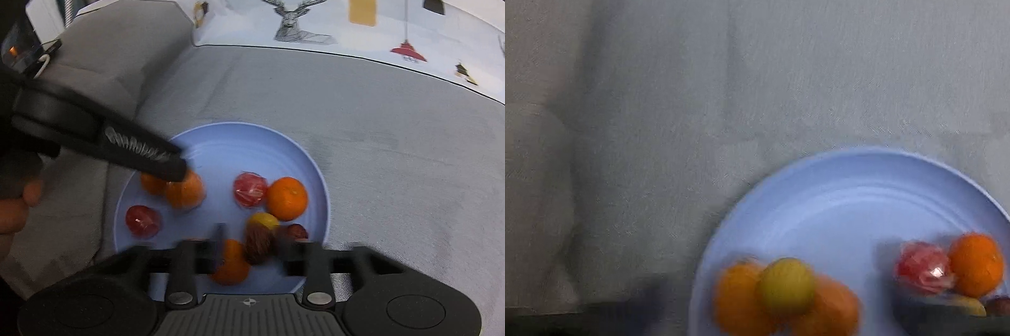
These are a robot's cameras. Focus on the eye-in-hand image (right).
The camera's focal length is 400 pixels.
will need to grip the yellow-green fruit near (787, 285), how wide is it
Reply in plain English.
=> A grasp on the yellow-green fruit near (787, 285) requires a jaw opening of about 2.6cm.
Of the yellow-green fruit near (787, 285) and the light blue plate near (859, 196), which sits deeper in the scene? Reply in plain English.
=> Ranking the yellow-green fruit near (787, 285) and the light blue plate near (859, 196) by depth, the farther comes out as the light blue plate.
